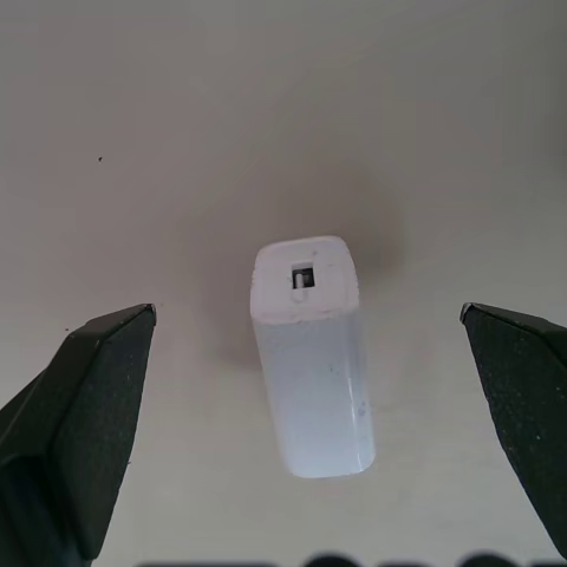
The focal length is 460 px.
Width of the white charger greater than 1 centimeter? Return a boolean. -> True
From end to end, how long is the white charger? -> Best guess, 5.5 centimeters.
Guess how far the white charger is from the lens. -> 9.1 centimeters.
